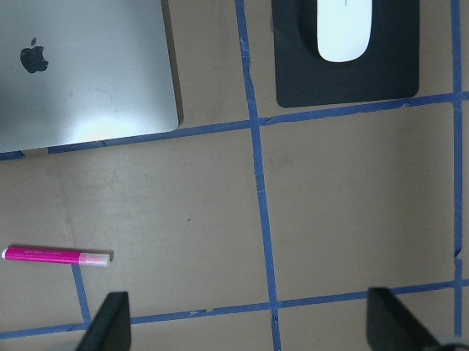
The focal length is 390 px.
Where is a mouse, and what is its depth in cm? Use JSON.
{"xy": [343, 7], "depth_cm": 41.7}
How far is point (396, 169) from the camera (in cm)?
47.2
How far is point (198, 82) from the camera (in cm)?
45.3
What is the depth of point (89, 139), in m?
0.461
